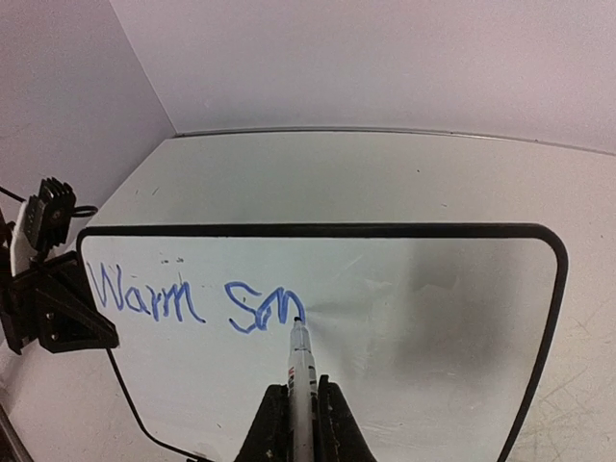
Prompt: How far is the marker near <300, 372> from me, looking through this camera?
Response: 3.9 inches from the camera.

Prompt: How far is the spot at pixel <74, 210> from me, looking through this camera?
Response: 9.6 inches from the camera.

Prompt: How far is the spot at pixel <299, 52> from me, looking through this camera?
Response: 20.8 inches from the camera.

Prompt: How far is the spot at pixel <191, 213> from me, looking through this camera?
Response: 20.9 inches from the camera.

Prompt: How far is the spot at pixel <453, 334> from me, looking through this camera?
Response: 5.5 inches from the camera.

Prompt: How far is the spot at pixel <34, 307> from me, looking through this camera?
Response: 8.1 inches from the camera.

